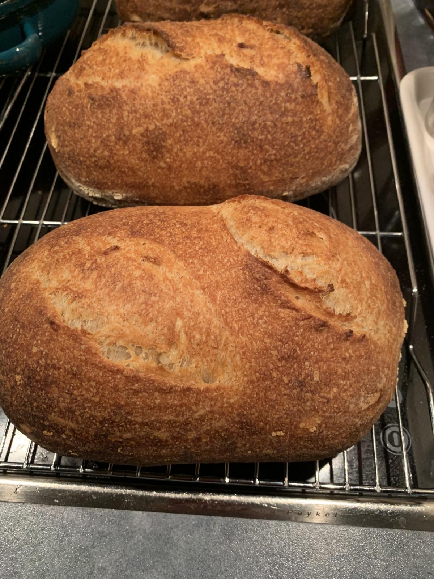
Q: Tell me how long the bread loaf located at (x=202, y=114) is, end to end. Use a full sentence.
A: At full length, the bread loaf located at (x=202, y=114) measures close to 0.245 meters.
Q: Looking at the picture, what's the actual width of the bread loaf located at (x=202, y=114)? Use a full sentence.
A: Side to side, the width of the bread loaf located at (x=202, y=114) is about 0.142 meters.
